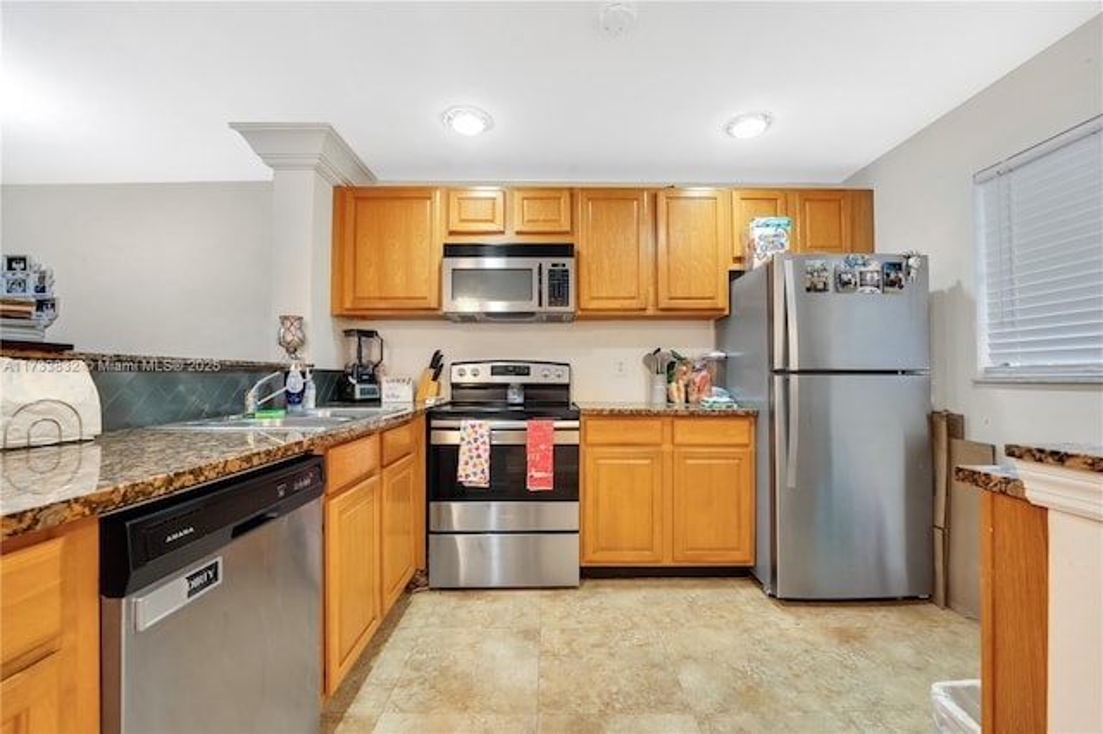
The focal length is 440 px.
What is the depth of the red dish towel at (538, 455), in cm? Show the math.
Opposite edges: (539, 419), (539, 491)
Real size ≈ 36.2 cm
Size in the image = 491 − 419 = 72 px
Distance from the camera = focal length × real size ÷ size in the image = 440 × 36.2 ÷ 72 = 221.2 cm
